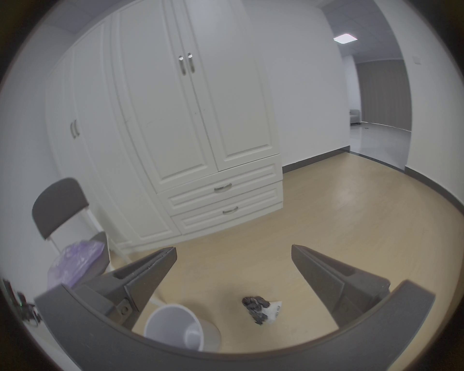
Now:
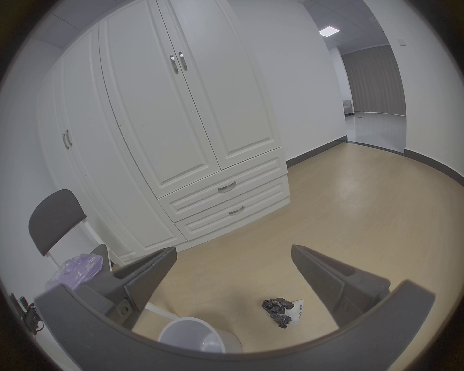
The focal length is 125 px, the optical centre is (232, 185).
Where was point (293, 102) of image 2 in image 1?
[298, 108]
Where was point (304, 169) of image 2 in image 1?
[302, 175]
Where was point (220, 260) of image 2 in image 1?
[210, 255]
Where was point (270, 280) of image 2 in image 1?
[254, 279]
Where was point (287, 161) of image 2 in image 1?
[284, 167]
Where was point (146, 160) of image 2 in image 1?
[148, 156]
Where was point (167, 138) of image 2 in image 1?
[170, 137]
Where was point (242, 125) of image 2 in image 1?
[243, 130]
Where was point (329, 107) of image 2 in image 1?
[333, 116]
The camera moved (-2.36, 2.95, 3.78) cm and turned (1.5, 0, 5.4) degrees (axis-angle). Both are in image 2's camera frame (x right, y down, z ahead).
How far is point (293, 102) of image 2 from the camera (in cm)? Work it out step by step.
Same point in image 1: (298, 108)
Lens distortion: too large to triangulate
Estimated depth ≈ 114.2 cm
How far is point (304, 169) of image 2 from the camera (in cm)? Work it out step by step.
Same point in image 1: (302, 175)
Lens distortion: too large to triangulate
Estimated depth ≈ 126.1 cm
